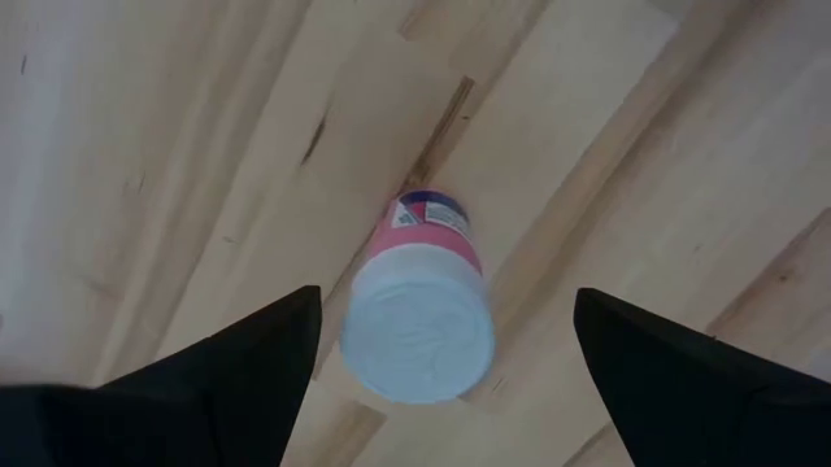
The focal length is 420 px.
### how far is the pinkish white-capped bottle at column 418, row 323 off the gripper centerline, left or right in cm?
Probably 1.0 centimeters to the left.

